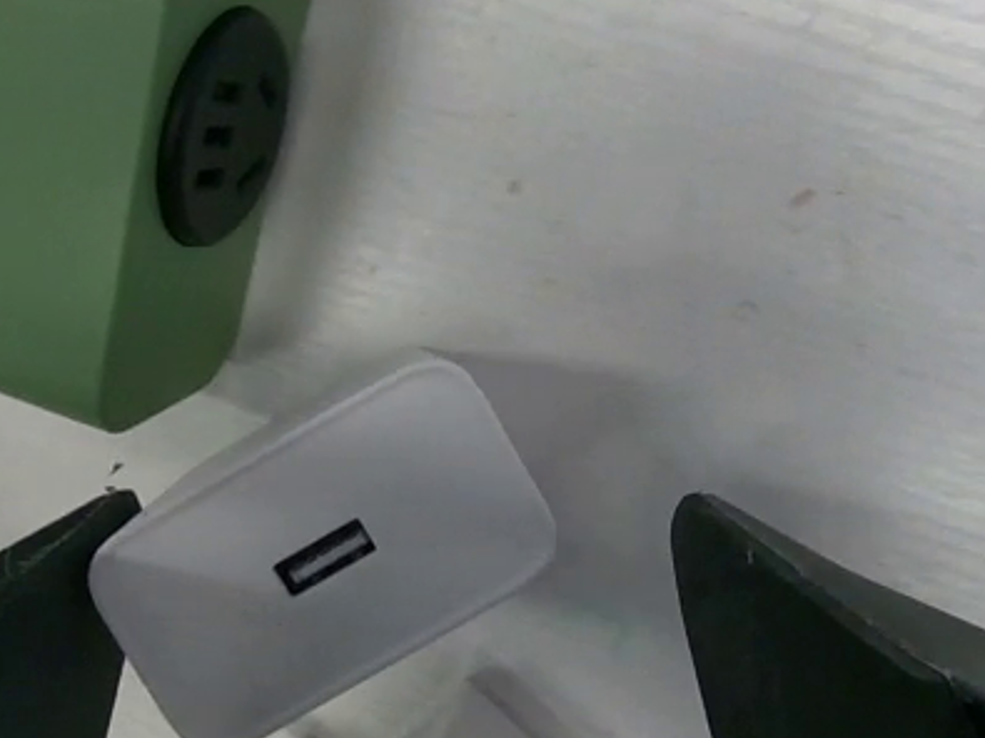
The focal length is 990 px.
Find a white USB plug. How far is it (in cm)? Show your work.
Pixel: (325, 574)
Opposite edges: (131, 659), (509, 443)
Size in the image = sqrt((509 - 131)**2 + (659 - 443)**2) = 435 px
Actual size ~ 5.5 cm
Depth = focal length * actual size / size in the image = 990 * 5.5 / 435 = 12.5 cm
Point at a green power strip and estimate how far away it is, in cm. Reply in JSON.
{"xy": [110, 163], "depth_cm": 13.1}
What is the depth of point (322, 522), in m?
0.120
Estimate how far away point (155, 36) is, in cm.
12.4
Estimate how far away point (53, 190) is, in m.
0.134
